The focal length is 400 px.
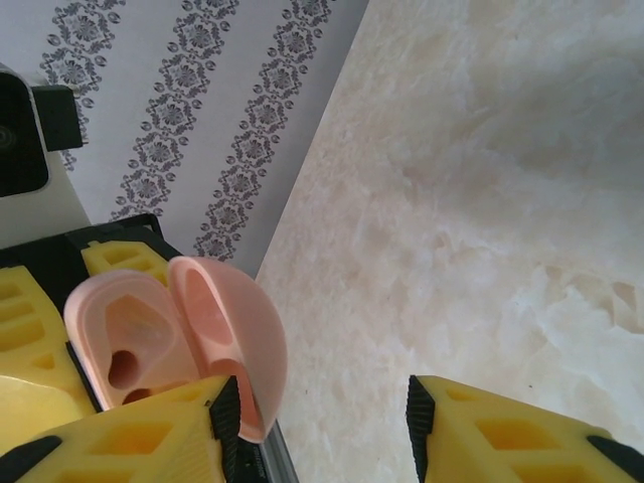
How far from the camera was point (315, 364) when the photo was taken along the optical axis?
1.344 ft

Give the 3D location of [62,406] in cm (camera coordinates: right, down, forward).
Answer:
(-5.8, 3.6, 8.7)

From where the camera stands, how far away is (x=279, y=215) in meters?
0.70

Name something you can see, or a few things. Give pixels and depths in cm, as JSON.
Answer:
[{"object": "raised lid", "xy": [236, 332], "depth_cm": 9.2}]

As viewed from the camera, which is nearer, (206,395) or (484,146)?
(206,395)

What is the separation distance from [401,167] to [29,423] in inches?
13.55

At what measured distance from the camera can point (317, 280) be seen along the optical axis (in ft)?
1.52

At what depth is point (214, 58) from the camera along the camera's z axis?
1.929 feet

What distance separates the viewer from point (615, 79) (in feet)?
0.72

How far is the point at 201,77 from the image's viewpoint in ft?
1.93

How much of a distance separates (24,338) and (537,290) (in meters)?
0.23

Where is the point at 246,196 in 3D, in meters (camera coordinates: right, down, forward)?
(-0.128, -0.083, 0.667)

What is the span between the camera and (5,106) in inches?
5.07

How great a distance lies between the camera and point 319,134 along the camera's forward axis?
1.971ft

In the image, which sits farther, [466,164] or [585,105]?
[466,164]

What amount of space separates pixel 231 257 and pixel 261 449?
1.124 feet

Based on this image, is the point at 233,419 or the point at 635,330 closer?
the point at 233,419

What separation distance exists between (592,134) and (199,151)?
1.753 feet
